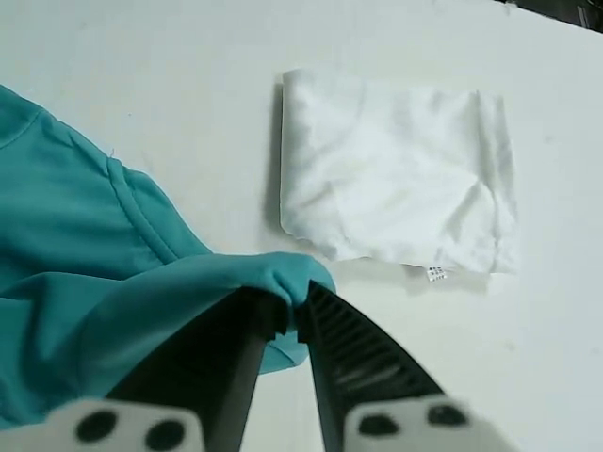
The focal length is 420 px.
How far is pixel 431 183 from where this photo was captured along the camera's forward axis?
0.275m

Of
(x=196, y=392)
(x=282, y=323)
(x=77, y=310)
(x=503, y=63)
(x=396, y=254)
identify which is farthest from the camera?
(x=503, y=63)

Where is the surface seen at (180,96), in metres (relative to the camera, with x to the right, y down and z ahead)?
(-0.084, -0.084, 0.274)

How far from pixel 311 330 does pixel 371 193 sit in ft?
0.496

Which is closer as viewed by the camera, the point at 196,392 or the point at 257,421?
the point at 196,392

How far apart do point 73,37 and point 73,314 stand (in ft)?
0.595

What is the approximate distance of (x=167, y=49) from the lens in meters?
0.283

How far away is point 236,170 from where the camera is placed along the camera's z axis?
26.6 cm

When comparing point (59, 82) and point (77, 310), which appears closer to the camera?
point (77, 310)

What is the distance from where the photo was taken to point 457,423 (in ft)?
0.241

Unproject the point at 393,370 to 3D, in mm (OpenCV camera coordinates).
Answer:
(18, 31, 92)

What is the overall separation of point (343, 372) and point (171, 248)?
16.6cm

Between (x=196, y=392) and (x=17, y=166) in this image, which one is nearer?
(x=196, y=392)

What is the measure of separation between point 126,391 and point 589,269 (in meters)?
0.328

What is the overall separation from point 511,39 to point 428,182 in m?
0.196

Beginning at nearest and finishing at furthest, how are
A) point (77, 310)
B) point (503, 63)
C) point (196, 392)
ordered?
point (196, 392) < point (77, 310) < point (503, 63)

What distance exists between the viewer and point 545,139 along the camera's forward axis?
1.124ft

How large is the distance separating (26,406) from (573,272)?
336mm

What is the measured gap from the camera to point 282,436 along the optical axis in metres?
0.222

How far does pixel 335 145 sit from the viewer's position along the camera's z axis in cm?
26.6

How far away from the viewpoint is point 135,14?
0.286 metres

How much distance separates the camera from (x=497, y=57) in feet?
1.185

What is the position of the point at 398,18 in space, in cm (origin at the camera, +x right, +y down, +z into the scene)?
(7.1, -17.0, 34.8)
